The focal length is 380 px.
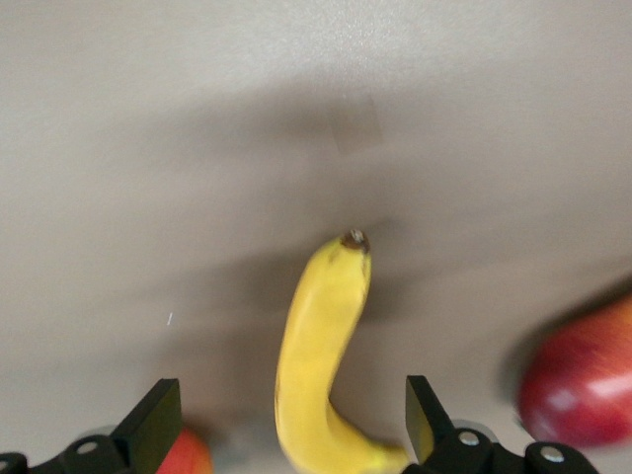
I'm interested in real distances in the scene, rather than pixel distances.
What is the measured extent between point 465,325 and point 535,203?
8.5cm

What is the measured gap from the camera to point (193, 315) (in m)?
0.240

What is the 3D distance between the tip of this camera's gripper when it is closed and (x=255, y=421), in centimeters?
13.8

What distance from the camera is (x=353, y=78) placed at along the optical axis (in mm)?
182

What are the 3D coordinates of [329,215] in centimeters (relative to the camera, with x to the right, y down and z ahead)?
(0.6, -1.4, 21.1)

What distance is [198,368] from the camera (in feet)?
0.846

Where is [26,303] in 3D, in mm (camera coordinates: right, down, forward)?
(-182, 39, 236)

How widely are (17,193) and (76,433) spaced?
0.618 ft

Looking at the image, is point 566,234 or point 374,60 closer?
point 374,60

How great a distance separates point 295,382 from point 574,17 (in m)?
0.230

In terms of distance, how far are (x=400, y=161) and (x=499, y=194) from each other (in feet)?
0.189

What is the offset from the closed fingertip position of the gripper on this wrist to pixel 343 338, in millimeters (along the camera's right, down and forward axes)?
(24, -8, 52)

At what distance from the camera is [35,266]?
0.225 metres

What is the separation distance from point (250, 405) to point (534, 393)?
18.5 centimetres

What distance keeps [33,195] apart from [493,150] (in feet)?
0.810

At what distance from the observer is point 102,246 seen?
220 millimetres

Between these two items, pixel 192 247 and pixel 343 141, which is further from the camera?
pixel 192 247

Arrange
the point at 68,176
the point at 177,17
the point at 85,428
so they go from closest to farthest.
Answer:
the point at 177,17
the point at 68,176
the point at 85,428

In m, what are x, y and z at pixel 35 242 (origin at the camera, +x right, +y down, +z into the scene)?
(-0.164, 0.001, 0.219)

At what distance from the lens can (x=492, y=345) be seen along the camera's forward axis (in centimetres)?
24.8

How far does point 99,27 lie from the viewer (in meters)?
0.173

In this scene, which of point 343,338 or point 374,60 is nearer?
point 374,60

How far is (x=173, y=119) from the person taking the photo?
0.624ft

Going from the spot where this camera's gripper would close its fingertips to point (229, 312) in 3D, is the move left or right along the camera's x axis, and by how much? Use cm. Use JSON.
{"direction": "left", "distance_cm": 4.6}

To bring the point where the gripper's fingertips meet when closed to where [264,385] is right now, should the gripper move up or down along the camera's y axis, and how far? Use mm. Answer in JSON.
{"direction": "down", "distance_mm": 38}

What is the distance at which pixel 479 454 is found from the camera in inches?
3.85

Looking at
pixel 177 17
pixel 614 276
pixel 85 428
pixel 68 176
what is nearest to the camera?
pixel 177 17
